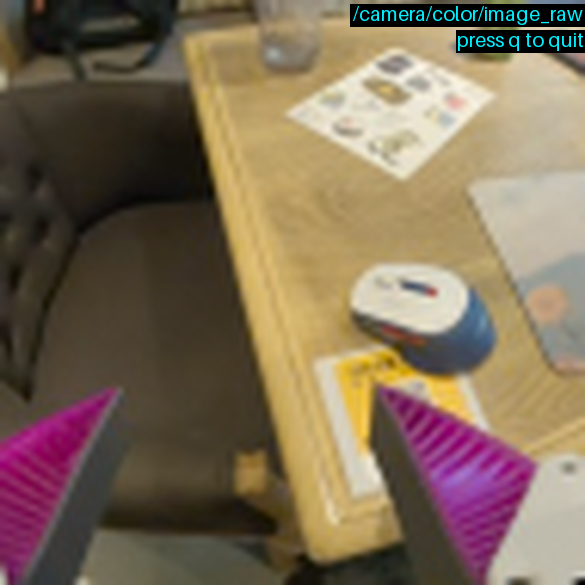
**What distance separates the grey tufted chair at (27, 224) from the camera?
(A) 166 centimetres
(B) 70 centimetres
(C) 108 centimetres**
(B) 70 centimetres

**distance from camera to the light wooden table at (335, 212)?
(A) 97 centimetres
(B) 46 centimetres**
(B) 46 centimetres

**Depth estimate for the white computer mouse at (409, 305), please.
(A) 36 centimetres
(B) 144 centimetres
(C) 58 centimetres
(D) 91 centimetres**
(A) 36 centimetres

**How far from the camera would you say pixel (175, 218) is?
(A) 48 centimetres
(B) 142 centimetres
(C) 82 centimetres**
(C) 82 centimetres

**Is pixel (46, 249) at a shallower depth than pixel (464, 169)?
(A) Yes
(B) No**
(B) No

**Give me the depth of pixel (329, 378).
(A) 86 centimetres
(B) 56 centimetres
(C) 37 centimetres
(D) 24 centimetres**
(C) 37 centimetres

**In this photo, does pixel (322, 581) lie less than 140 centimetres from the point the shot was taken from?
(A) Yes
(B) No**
(A) Yes

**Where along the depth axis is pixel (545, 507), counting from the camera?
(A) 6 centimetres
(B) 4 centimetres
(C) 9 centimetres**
(C) 9 centimetres

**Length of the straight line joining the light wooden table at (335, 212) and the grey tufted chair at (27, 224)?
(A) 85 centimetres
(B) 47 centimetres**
(B) 47 centimetres

